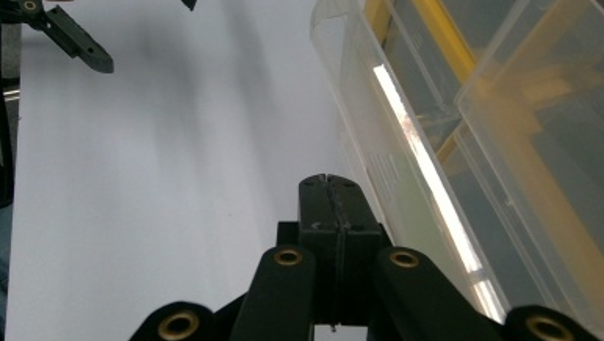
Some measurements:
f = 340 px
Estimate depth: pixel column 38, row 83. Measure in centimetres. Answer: 31.9
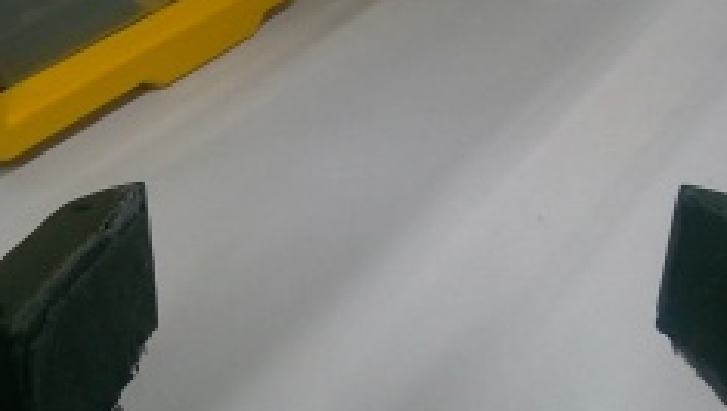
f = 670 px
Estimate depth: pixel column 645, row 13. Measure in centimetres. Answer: 32.5
